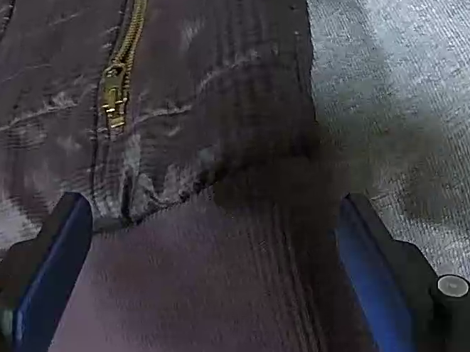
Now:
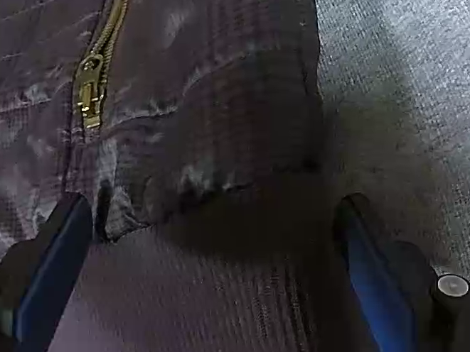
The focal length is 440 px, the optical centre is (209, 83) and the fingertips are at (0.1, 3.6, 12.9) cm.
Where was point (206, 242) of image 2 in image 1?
[217, 216]
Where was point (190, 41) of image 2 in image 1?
[202, 49]
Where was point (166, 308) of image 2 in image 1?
[182, 279]
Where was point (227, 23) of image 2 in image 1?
[233, 33]
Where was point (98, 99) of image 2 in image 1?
[122, 101]
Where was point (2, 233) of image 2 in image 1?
[34, 224]
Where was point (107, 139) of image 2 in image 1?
[131, 135]
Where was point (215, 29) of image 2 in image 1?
[223, 38]
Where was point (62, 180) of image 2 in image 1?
[91, 172]
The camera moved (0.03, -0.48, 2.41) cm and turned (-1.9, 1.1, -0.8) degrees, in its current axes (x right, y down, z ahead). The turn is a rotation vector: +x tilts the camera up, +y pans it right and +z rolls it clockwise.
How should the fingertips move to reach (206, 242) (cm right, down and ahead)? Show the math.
In image 1: (217, 216)
Lens distortion: small
Corrected for the turn = (217, 216) rotated by (1.9, -1.1, 0.8) degrees = (207, 200)
Shift in y = 200 − 242 = -42 px
Pixels from centre = 200 − 83 = 117 px
Depth = (focal length × move down − pixels from centre × move ahead) / shift = (440 × (-0.48) − 117 × 2.41) / (-42) = (-211.2 − 281.97) / (-42) = -493.17 / (-42) = 11.7 cm
Right of the camera ≈ -0.1 cm
Down from the camera ≈ 4.4 cm
From the fingertips = (right, down, depth) − fingertips = (-0.1, 4.4, 11.7) − (0.1, 3.6, 12.9) = (-0.2, 0.8, -1.2) cm
Between the fingers? yes
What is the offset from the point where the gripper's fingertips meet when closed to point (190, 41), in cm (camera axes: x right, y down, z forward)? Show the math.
In image 1: (202, 49)
Lens distortion: small
Corrected for the turn = (202, 49) rotated by (1.9, -1.1, 0.8) degrees = (194, 34)
Shift in y = 34 − 41 = -7 px, too small to triangulate
Depth by eye ≈ 14.3 cm
Right of the camera = (x − centre x) × depth / focal length = (190 − 209) × 14.3 / 440 = -0.6 cm
Down from the camera = (y − centre y) × depth / focal length = (41 − 83) × 14.3 / 440 = -1.4 cm
From the fingertips = (right, down, depth) − fingertips = (-0.6, -1.4, 14.3) − (0.1, 3.6, 12.9) = (-0.7, -5.0, 1.4) cm
Between the fingers? no
